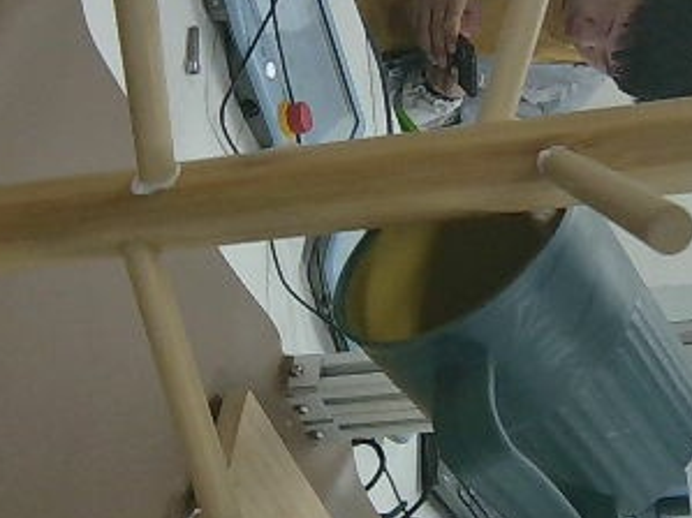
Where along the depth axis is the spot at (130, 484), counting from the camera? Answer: Approx. 0.536 meters.
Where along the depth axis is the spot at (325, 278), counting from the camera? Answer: Approx. 1.066 meters.
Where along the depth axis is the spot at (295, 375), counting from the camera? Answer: Approx. 0.719 meters.
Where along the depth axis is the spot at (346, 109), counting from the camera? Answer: Approx. 1.169 meters.
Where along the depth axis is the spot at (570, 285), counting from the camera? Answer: Approx. 0.286 meters.
